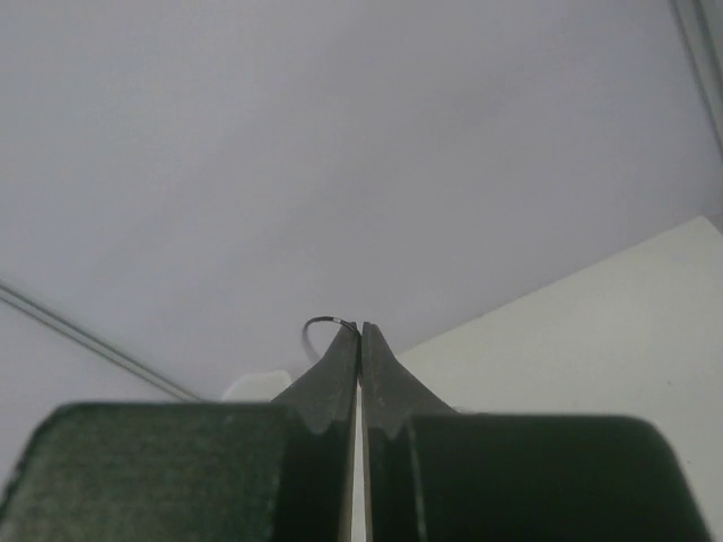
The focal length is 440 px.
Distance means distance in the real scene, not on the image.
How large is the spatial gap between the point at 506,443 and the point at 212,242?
82.7 centimetres

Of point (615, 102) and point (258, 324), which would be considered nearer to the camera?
point (615, 102)

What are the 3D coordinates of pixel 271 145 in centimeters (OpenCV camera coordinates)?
(-14.5, -19.4, 67.9)

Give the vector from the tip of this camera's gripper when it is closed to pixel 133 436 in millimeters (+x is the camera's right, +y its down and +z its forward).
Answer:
(-16, -5, -118)

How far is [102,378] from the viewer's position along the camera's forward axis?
0.987 m

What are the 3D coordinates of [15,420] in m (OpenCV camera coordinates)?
(-0.671, 0.287, 0.829)

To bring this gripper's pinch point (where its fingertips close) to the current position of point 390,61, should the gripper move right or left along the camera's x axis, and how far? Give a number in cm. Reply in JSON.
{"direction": "right", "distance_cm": 3.4}

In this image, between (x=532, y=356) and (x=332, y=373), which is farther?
(x=532, y=356)

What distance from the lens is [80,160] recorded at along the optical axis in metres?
0.715

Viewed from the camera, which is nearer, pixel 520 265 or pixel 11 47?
pixel 11 47

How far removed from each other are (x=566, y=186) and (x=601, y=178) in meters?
0.054

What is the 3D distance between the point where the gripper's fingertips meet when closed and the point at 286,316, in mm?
816

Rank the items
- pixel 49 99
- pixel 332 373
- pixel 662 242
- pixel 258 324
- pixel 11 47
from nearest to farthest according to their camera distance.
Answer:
pixel 332 373 → pixel 11 47 → pixel 49 99 → pixel 662 242 → pixel 258 324

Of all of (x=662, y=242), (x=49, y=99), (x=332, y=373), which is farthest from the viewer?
(x=662, y=242)

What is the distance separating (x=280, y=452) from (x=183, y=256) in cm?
86.7

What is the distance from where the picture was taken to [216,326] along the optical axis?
0.970 m

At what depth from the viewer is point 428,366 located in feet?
3.076

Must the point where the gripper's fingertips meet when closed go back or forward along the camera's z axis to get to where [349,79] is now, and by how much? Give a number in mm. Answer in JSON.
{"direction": "forward", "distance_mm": 462}

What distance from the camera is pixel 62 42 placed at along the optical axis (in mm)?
580

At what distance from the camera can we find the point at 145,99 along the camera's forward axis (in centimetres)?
63.8

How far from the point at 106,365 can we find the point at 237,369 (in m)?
0.295

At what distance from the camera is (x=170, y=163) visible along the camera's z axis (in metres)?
0.710

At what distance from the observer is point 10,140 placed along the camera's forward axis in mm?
689

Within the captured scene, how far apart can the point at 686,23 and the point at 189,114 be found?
67.5 centimetres

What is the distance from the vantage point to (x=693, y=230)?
0.753m

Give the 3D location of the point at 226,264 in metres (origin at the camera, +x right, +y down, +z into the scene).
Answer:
(-0.267, -0.012, 0.845)

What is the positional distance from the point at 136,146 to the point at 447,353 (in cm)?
69.3
